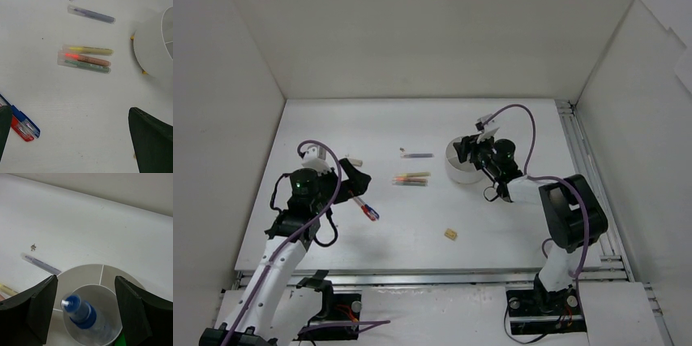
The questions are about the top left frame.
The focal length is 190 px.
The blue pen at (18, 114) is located 17 cm from the end effector's fingertips.
